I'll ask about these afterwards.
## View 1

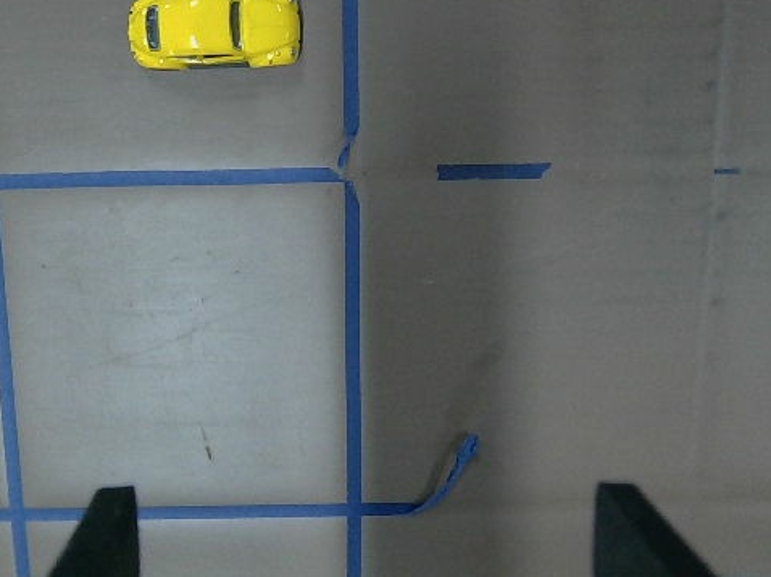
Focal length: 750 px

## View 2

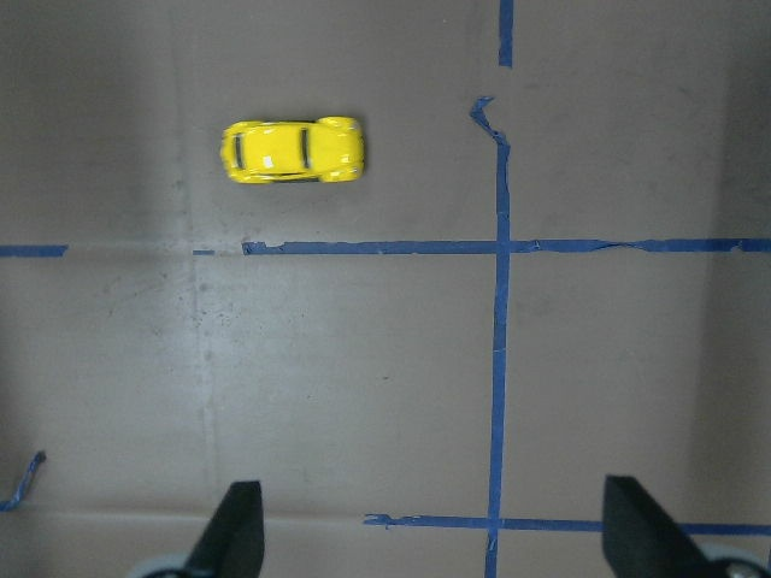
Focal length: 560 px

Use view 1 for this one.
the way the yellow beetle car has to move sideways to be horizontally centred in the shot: right.
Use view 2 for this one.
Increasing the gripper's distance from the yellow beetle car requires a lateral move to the right.
